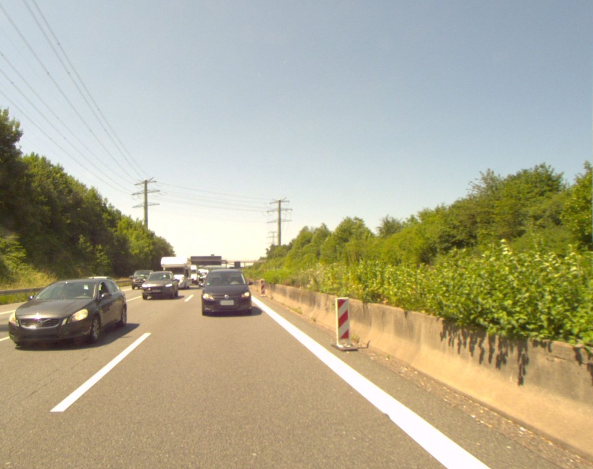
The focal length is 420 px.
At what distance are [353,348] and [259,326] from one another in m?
4.22

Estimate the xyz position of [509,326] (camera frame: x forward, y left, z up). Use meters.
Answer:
(4.70, -2.10, -0.97)

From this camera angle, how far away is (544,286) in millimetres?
4756

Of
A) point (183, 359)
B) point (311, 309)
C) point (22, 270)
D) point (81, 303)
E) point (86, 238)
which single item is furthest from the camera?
point (86, 238)

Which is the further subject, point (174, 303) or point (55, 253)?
point (55, 253)

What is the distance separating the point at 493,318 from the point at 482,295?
0.57 m

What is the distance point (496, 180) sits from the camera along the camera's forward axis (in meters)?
49.3

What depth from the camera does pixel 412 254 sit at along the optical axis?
62.2m

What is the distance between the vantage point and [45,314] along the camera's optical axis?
771 centimetres

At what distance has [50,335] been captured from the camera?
7.45 m

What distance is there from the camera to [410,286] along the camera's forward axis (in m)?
7.28

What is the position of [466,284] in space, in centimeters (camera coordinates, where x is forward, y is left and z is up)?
(569, -203, -66)

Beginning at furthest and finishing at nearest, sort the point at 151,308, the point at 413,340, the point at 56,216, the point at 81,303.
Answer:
1. the point at 56,216
2. the point at 151,308
3. the point at 81,303
4. the point at 413,340

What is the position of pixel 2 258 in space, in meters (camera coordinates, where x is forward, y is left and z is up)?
(30.83, 24.69, -1.84)

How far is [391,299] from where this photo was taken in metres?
8.00

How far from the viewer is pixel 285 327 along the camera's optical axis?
1166 centimetres

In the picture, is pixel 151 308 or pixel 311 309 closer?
pixel 311 309

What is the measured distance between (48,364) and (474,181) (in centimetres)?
5064

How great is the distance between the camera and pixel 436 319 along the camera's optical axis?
5639 millimetres

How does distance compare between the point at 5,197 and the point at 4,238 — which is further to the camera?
the point at 5,197

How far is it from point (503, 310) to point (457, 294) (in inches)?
33.6

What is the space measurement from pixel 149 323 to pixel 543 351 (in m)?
11.2

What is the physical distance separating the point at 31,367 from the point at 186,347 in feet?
10.3
